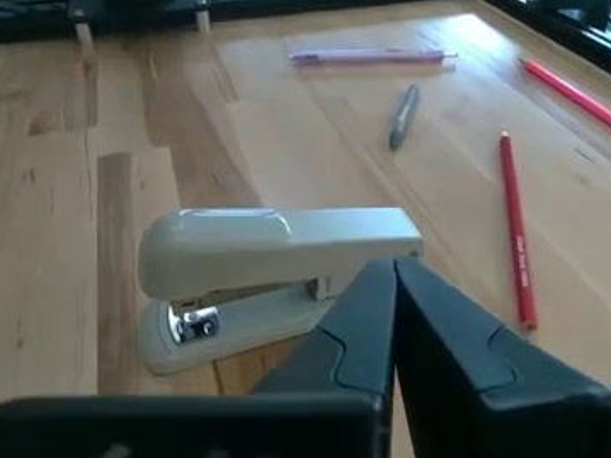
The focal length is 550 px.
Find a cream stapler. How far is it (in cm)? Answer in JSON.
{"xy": [245, 269], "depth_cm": 21.2}
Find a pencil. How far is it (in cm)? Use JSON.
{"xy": [518, 242], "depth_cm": 28.5}
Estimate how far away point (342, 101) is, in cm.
41.5
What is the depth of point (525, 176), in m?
0.34
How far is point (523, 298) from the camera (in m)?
0.25
